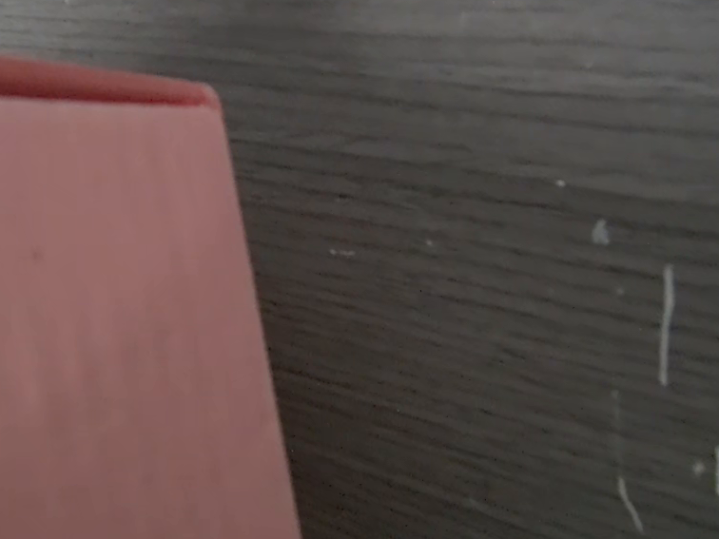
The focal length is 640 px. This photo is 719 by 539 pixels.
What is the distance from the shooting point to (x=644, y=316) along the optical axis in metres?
0.101

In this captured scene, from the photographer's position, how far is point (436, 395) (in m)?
0.113

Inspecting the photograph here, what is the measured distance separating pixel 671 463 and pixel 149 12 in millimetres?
122

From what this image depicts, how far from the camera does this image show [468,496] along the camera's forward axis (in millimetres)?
112

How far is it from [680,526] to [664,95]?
0.199 ft

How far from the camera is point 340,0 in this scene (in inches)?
4.47

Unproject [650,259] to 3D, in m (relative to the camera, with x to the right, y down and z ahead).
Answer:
(0.043, -0.002, 0.101)

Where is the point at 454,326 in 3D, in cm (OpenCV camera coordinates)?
(1.5, 0.9, 11.1)

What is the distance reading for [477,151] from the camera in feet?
0.354

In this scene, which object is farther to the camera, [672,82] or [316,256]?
[316,256]

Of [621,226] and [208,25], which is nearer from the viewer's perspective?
[621,226]

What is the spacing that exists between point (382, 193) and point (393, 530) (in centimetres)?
5.7

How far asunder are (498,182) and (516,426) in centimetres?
3.8

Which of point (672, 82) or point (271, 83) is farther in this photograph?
point (271, 83)

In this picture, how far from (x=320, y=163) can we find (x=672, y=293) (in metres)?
0.061

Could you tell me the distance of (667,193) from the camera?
0.325 ft

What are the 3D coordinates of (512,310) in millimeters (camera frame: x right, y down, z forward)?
(24, 6, 108)

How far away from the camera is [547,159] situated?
104mm

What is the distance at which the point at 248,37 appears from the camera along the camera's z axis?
12.0 centimetres

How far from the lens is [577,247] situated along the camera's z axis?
0.341 feet

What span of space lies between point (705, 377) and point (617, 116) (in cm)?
3.9
